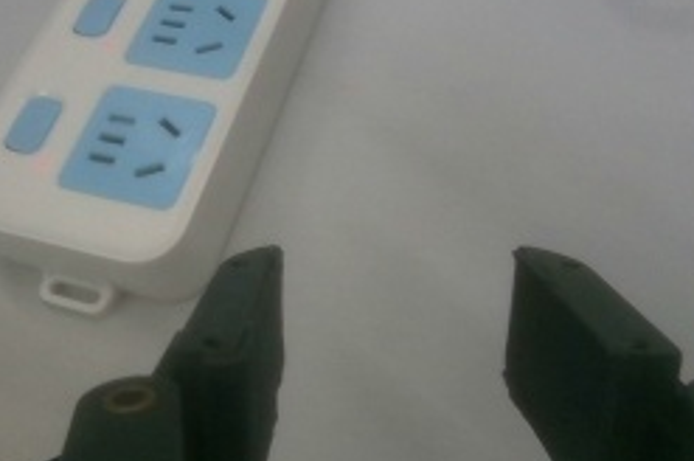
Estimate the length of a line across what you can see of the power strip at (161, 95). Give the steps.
True size ≈ 7.4 cm
Edge pixels: (35, 43), (264, 137)
Size in the image = √((264 − 35)² + (137 − 43)²) = 248 px
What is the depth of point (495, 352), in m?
0.164
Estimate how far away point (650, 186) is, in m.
0.181
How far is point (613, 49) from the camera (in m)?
0.203
